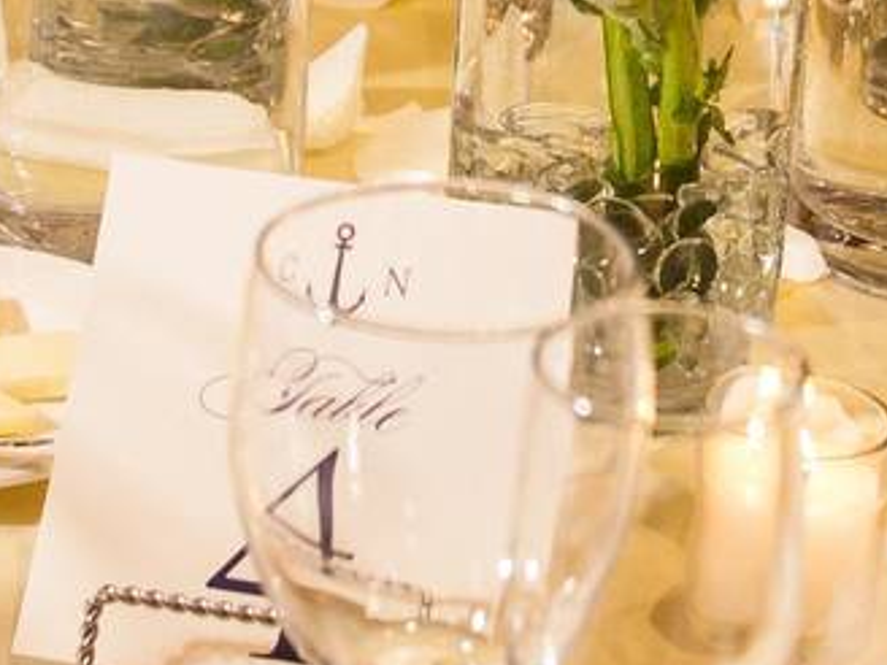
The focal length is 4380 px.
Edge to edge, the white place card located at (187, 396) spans 13 centimeters.
